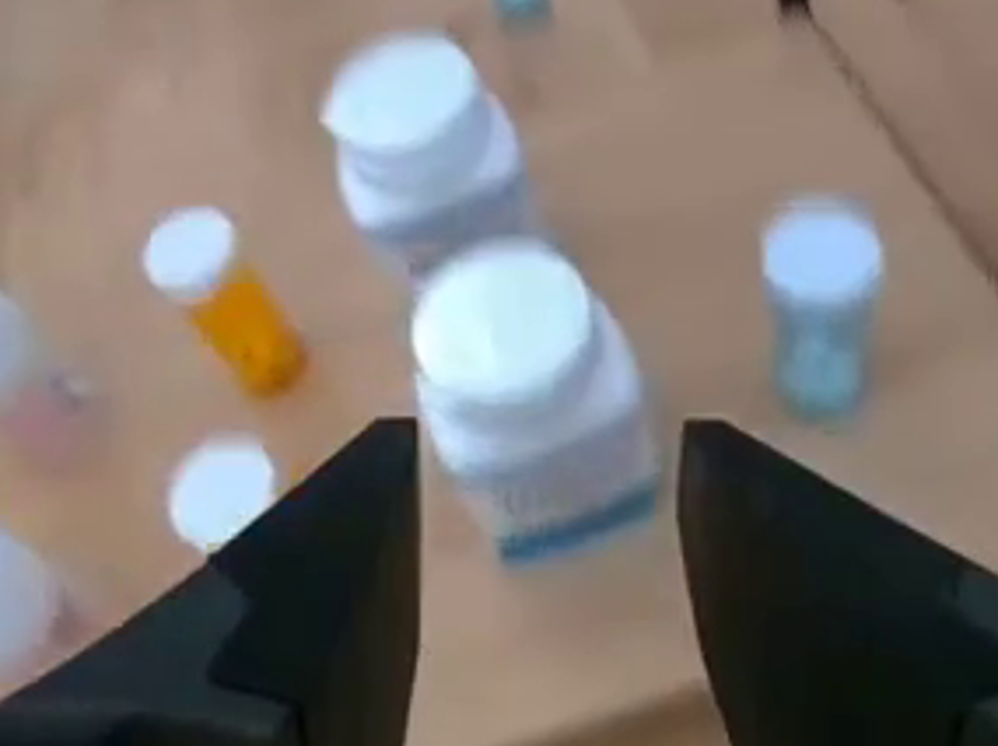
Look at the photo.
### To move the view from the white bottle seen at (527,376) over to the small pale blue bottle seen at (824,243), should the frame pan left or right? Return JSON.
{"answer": "right"}

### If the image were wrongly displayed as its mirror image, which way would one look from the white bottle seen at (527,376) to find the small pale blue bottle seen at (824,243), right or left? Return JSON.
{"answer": "left"}

